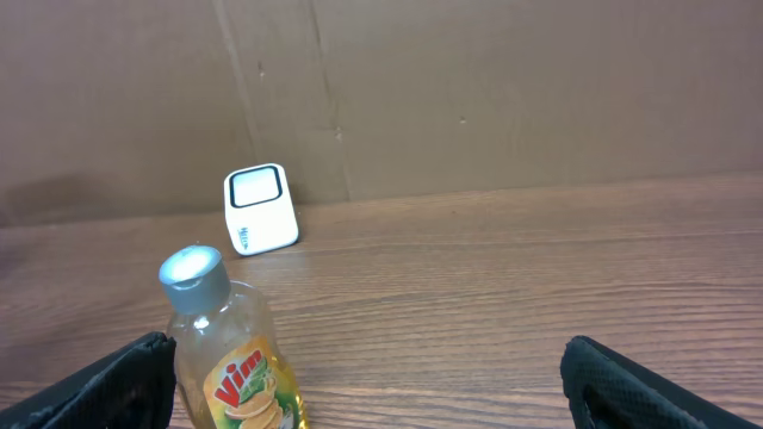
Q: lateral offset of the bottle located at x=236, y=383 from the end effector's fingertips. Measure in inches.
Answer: Maybe 3.1 in left.
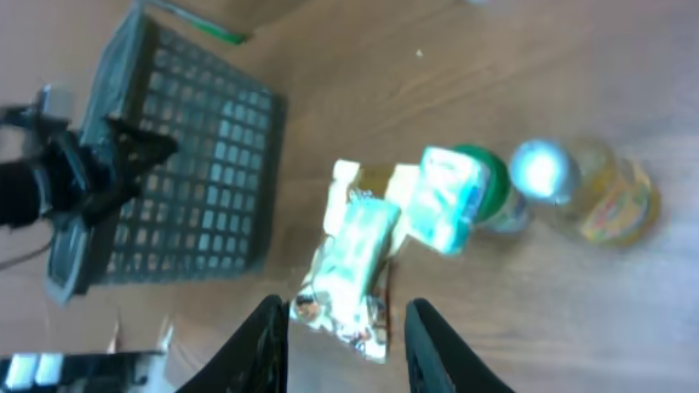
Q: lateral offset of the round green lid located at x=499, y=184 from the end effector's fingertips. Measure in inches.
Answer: Maybe 4.4 in right.
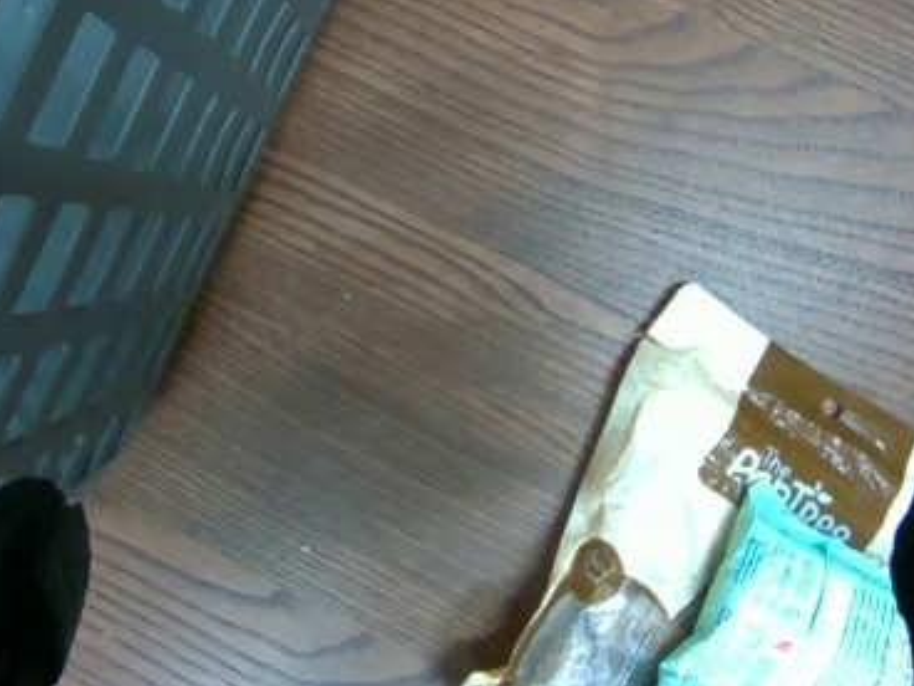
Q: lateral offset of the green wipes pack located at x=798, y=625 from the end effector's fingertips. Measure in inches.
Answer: Maybe 4.6 in right.
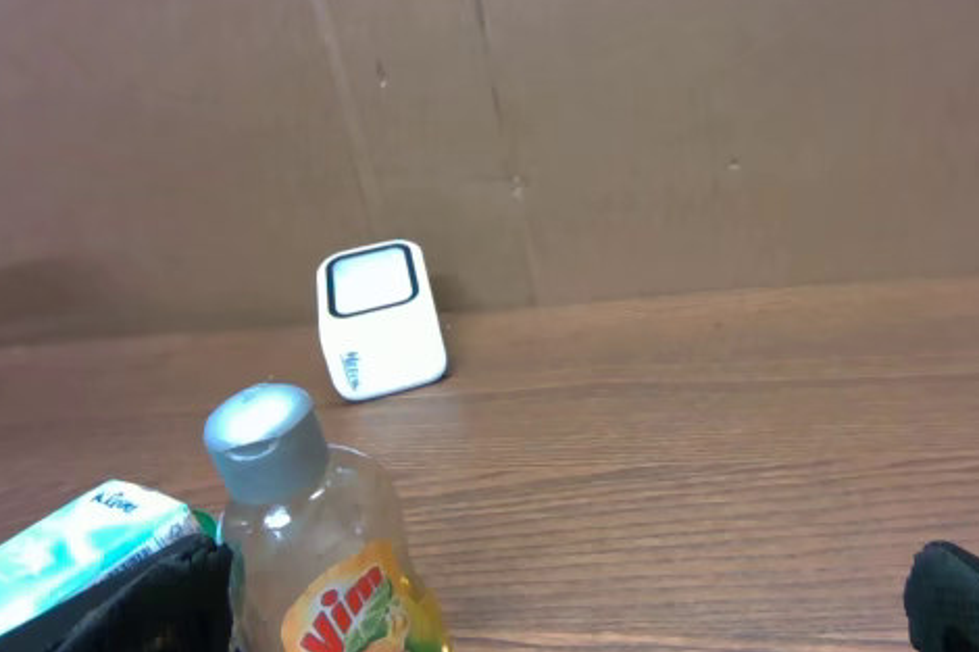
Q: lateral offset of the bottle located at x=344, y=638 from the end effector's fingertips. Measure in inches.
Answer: Maybe 3.1 in left.
